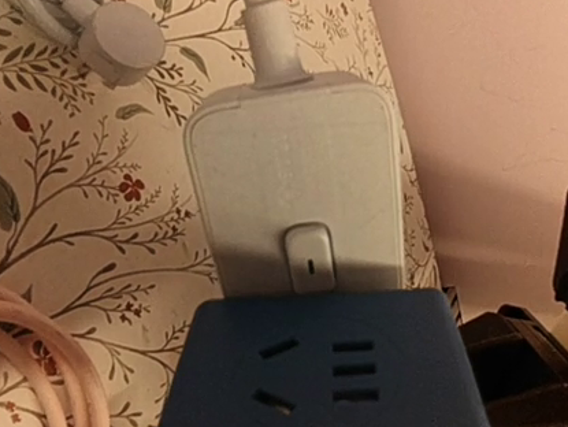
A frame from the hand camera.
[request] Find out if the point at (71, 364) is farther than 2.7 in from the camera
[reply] yep
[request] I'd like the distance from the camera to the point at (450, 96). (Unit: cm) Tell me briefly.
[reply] From where the picture was taken, the point at (450, 96) is about 58.4 cm away.
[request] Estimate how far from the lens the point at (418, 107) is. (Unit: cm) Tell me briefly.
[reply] Seen from the camera, the point at (418, 107) lies at a depth of 60.7 cm.
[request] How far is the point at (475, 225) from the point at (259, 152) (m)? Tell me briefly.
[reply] Straight-line distance, the point at (475, 225) to the point at (259, 152): 0.585 m.
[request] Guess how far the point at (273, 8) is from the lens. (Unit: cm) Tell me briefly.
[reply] The distance between the lens and the point at (273, 8) is 9.4 cm.
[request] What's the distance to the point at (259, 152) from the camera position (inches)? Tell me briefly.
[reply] Seen from the camera, the point at (259, 152) lies at a depth of 3.7 in.
